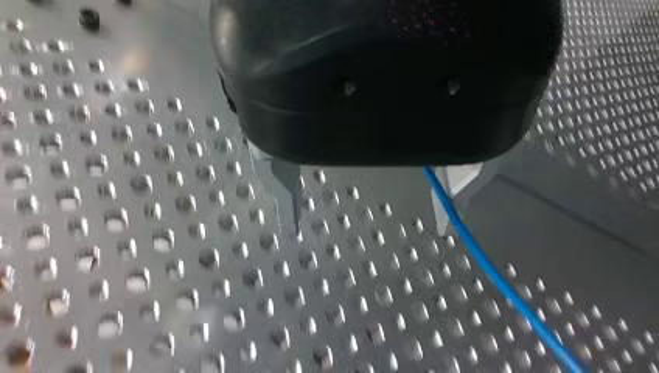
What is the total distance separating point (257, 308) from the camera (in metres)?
0.196

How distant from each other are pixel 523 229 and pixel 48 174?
0.250m

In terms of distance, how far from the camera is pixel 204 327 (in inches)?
7.22

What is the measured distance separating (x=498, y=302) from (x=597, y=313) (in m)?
0.072

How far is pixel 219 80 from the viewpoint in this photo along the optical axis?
0.253 meters

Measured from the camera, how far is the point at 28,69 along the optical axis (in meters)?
0.211

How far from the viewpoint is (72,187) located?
0.191m

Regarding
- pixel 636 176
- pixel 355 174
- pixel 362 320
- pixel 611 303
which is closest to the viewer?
pixel 362 320

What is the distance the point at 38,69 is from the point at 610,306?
0.329 m

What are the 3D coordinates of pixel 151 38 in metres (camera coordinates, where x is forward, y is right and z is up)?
(0.250, -0.097, 0.086)

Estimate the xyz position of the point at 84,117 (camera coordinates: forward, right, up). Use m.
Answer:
(0.210, -0.111, 0.037)

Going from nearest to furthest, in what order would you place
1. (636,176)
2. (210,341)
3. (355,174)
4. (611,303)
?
(210,341) → (355,174) → (611,303) → (636,176)

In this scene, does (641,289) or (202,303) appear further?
(641,289)

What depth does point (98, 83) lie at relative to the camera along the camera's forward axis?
0.222 meters

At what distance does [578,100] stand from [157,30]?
33.7 centimetres

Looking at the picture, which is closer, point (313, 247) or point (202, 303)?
point (202, 303)

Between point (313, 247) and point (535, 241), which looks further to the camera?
point (535, 241)

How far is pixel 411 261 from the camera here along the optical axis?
9.47 inches

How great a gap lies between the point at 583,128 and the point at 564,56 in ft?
0.310

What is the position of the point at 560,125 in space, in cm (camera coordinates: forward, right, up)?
(37.0, 17.6, 5.9)

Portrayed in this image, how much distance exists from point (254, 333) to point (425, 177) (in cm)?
13.9

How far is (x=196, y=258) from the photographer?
7.72 inches

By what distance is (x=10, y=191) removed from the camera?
18.1cm
